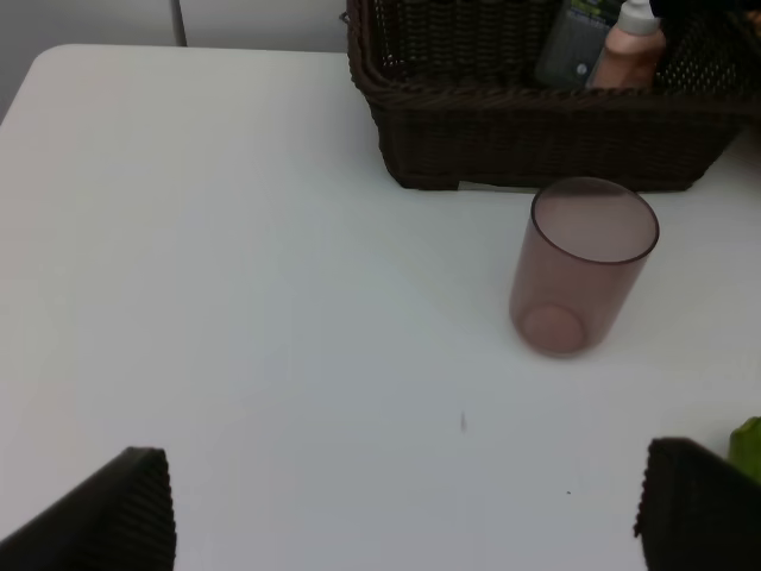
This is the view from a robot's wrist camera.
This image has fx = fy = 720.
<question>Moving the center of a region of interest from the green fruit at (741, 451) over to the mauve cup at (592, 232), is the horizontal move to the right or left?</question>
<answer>left</answer>
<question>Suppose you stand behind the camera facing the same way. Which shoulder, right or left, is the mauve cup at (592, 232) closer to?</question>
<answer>right</answer>
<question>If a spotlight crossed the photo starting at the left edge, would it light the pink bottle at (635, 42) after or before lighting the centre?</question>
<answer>after</answer>
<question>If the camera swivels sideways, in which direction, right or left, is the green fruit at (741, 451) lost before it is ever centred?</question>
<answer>left</answer>
